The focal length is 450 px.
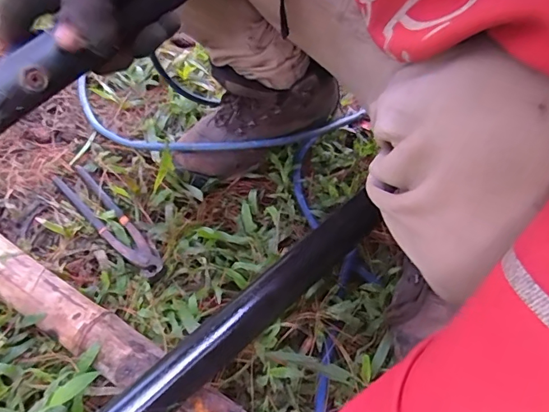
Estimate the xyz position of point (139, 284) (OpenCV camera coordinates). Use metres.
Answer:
(-0.168, 0.098, 0.563)

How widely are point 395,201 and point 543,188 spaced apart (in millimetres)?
66

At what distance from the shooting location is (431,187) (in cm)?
19.1

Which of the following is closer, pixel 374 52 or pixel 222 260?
pixel 374 52

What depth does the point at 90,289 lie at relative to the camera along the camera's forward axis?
54.4 cm

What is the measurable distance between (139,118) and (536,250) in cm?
65.2

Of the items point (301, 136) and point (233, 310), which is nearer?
point (233, 310)

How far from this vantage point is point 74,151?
0.667 metres

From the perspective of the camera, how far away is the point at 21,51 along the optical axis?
0.987ft

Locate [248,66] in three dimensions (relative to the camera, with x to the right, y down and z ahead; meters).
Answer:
(-0.033, -0.176, 0.567)

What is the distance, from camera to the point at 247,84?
0.575m

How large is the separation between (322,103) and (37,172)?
0.417 meters

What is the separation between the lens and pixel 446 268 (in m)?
0.206

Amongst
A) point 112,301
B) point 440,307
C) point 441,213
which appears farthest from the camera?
point 112,301

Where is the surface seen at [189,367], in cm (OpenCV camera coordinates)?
(-7.7, 14.7, 41.1)

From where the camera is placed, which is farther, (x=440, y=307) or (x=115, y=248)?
(x=115, y=248)

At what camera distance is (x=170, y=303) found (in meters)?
0.533

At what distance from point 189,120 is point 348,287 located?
14.14 inches

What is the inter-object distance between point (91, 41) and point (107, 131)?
1.398 ft

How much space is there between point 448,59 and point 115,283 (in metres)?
0.470

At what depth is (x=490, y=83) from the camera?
174 millimetres

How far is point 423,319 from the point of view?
485mm

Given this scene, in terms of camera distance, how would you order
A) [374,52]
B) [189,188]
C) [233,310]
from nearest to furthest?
[374,52]
[233,310]
[189,188]
